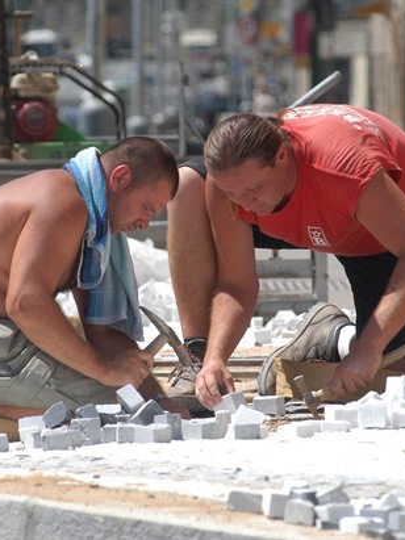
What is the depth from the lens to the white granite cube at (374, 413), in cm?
1167.2
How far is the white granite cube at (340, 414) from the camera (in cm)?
1173.4
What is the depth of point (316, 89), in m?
19.359
